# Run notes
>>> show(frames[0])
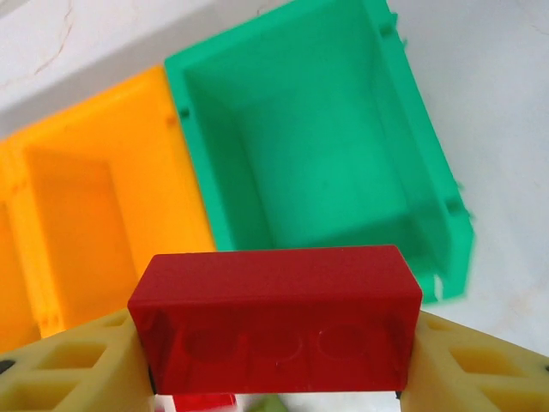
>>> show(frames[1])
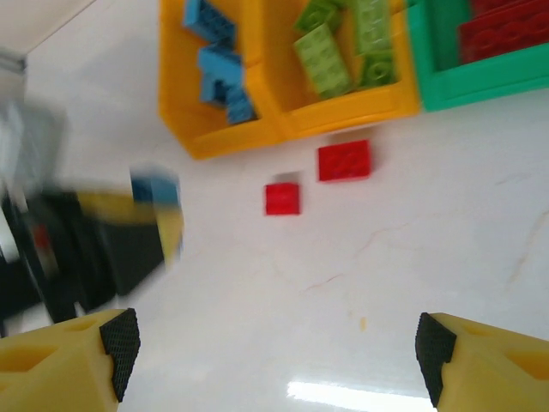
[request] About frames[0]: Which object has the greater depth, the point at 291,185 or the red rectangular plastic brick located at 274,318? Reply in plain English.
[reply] From the camera's viewpoint, the farther of the point at 291,185 and the red rectangular plastic brick located at 274,318 is the point at 291,185.
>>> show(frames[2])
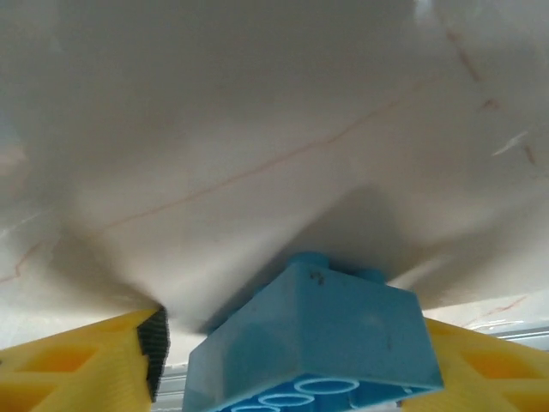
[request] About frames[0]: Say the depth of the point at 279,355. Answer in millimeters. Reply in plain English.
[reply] From the lens, the point at 279,355 is about 76 millimetres away.
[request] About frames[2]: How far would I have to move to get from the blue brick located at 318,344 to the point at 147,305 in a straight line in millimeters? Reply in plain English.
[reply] The distance separating the blue brick located at 318,344 and the point at 147,305 is roughly 53 millimetres.
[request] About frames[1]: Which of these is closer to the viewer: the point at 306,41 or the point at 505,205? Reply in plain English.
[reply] Between the point at 505,205 and the point at 306,41, the nearer to the camera turns out to be the point at 505,205.
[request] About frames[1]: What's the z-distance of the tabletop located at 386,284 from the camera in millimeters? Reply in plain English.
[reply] The tabletop located at 386,284 is at a depth of 289 millimetres.
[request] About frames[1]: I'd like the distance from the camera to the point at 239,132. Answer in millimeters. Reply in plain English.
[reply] The point at 239,132 has a depth from the camera of 333 millimetres.
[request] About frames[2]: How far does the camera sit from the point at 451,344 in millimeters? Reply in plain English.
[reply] Relative to the camera, the point at 451,344 sits at a depth of 70 millimetres.
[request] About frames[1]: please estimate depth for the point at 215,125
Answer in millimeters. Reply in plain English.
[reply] Looking through the camera, the point at 215,125 is about 401 millimetres away.
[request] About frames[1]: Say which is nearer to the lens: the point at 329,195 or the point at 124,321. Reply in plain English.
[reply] Of the point at 329,195 and the point at 124,321, the camera is closer to the point at 124,321.
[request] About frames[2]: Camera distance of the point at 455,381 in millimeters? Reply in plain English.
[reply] In camera coordinates, the point at 455,381 has a depth of 62 millimetres.
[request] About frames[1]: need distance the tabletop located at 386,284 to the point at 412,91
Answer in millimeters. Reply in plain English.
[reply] The point at 412,91 lies at a distance from the tabletop located at 386,284 of about 158 millimetres.
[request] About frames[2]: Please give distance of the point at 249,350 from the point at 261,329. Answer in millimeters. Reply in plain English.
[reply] The point at 261,329 lies at a distance from the point at 249,350 of about 6 millimetres.
